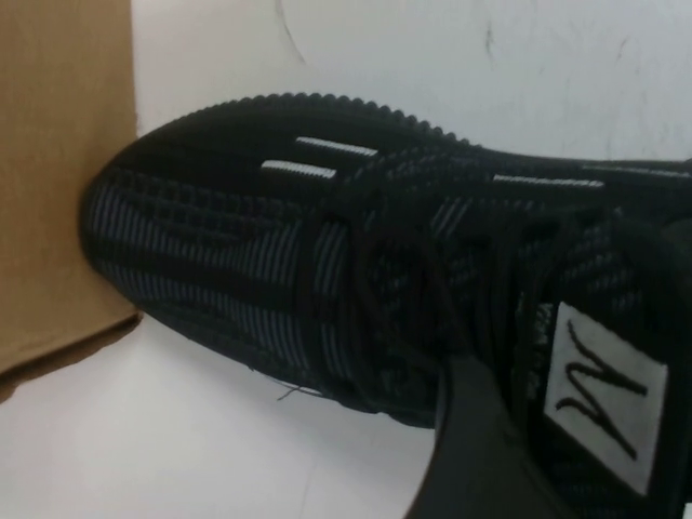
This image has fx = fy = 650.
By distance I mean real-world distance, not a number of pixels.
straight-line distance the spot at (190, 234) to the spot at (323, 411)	0.10 m
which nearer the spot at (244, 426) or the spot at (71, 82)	the spot at (71, 82)
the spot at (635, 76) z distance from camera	0.21 m
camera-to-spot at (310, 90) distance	0.23 m
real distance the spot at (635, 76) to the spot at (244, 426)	0.19 m
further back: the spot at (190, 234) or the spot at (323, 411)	the spot at (323, 411)
